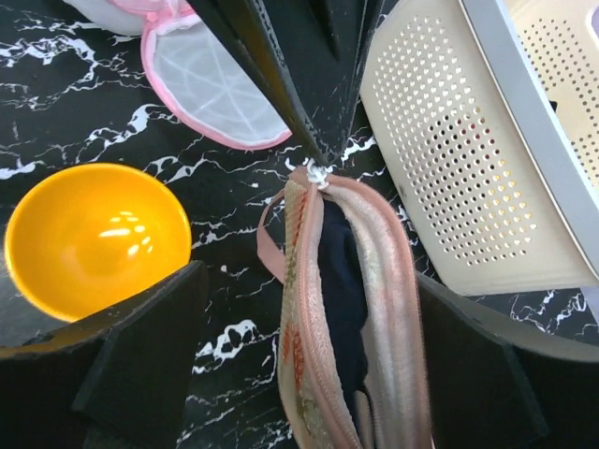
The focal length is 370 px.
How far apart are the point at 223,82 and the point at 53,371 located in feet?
1.20

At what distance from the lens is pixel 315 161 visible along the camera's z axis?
13.4 centimetres

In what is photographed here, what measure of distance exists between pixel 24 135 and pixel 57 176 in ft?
0.29

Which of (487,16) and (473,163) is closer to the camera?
(487,16)

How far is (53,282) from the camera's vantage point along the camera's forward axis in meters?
0.24

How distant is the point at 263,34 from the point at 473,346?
9.3cm

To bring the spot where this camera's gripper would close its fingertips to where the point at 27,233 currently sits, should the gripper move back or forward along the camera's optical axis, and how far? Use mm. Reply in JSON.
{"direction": "forward", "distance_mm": 85}

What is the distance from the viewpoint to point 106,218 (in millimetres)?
276

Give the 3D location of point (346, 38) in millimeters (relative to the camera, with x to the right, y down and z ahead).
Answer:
(14, -60, 115)

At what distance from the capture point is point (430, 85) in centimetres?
35.7

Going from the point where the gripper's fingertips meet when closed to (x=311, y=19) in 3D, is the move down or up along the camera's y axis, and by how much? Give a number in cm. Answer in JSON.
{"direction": "up", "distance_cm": 8.0}

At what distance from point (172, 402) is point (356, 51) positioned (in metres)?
0.13

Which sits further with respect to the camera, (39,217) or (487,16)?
(487,16)

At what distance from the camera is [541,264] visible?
12.68 inches

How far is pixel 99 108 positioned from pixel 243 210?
156 mm

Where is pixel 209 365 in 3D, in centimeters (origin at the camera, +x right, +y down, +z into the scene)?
(-7.9, 11.5, 30.7)

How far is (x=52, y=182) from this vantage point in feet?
0.79

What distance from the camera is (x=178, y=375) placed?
0.12 meters

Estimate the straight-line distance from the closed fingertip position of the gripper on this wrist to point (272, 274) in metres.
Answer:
0.20

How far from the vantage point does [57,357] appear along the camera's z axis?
6.3 cm

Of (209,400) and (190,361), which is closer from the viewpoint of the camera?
(190,361)

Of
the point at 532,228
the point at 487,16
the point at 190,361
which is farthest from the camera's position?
the point at 532,228

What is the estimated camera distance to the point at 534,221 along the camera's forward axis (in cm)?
31.1

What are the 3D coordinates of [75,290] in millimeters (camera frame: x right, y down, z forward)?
(-158, 43, 252)

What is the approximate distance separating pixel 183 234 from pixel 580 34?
527 millimetres

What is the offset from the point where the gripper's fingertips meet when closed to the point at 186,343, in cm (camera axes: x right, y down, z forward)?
(-3.9, 2.1, -2.2)

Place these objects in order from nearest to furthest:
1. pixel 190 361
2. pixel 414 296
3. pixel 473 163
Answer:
pixel 414 296 < pixel 190 361 < pixel 473 163
